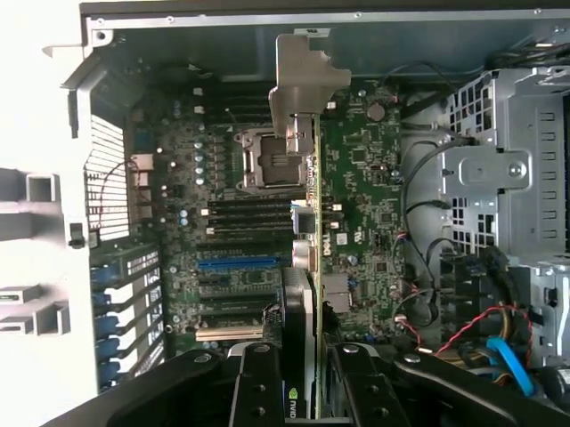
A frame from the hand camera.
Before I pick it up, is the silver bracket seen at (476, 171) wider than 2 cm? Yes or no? Yes.
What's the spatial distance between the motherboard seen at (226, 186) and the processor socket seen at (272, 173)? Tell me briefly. 5.5 cm or so.
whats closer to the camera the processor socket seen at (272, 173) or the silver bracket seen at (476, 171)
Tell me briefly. Going with the silver bracket.
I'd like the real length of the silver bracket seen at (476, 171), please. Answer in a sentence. It's about 8.3 cm long.
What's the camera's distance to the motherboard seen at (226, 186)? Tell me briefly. Roughly 40.5 cm from the viewpoint.
